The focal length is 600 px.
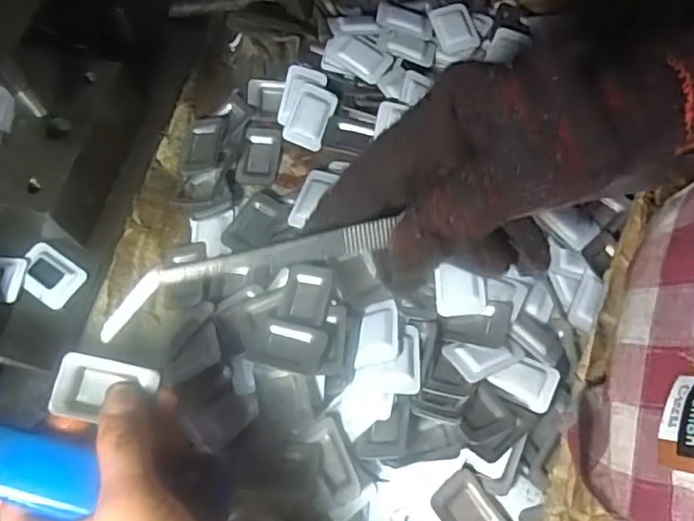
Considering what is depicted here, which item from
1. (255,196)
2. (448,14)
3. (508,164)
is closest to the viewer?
(508,164)

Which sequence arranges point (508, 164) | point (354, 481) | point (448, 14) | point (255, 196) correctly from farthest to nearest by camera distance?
1. point (448, 14)
2. point (255, 196)
3. point (354, 481)
4. point (508, 164)

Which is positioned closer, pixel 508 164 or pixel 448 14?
pixel 508 164

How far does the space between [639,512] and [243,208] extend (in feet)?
0.849

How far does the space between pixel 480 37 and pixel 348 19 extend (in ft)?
0.304

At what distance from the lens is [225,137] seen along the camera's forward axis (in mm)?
386

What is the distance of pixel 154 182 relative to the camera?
370 millimetres

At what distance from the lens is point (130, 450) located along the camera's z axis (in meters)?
0.229

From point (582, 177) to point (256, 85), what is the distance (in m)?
0.226

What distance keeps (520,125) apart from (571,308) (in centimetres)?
14.1

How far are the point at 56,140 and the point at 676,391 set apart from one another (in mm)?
323

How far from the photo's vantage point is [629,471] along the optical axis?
25.2 cm

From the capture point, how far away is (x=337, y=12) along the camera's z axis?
415 millimetres

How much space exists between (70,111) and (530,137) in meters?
0.247

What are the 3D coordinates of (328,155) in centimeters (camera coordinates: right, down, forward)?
(-1.2, -6.7, 38.6)

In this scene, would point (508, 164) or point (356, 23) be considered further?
point (356, 23)

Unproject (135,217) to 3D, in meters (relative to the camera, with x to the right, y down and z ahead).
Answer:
(-0.127, -0.026, 0.361)

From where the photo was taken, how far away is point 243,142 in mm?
388

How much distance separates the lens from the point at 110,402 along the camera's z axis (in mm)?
250

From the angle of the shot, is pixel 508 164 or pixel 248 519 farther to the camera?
pixel 248 519

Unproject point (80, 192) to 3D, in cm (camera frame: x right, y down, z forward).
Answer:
(-14.9, -3.8, 33.5)

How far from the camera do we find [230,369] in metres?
0.318

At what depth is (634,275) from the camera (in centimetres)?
29.3
